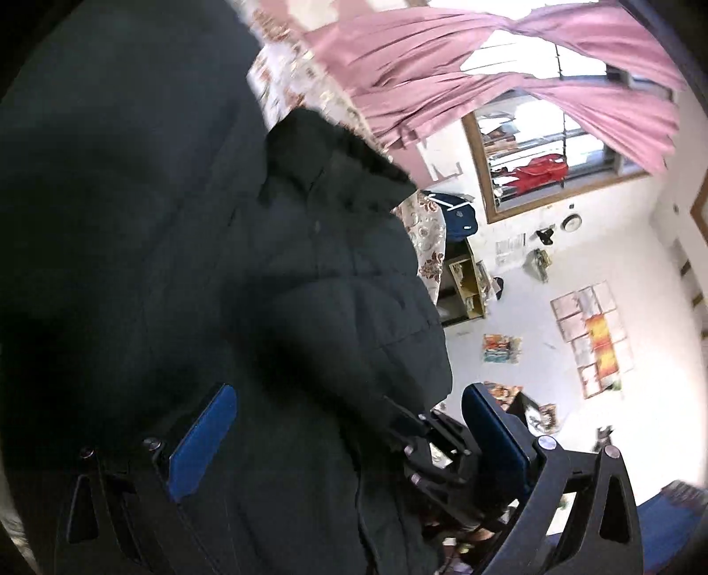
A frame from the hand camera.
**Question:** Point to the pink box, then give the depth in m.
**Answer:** I don't see a pink box.

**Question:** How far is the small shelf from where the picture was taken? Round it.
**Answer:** From the viewpoint of this photo, the small shelf is 1.7m away.

